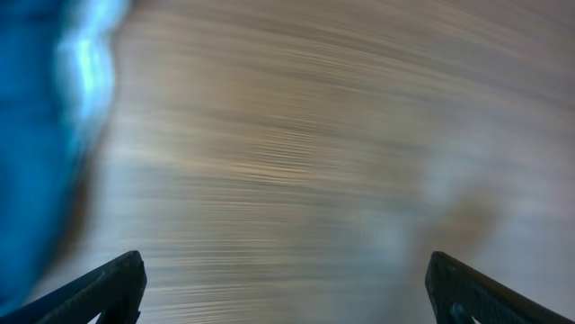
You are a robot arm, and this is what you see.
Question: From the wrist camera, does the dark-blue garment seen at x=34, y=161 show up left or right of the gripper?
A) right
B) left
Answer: B

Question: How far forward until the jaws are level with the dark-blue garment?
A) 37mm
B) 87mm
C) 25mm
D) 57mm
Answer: B

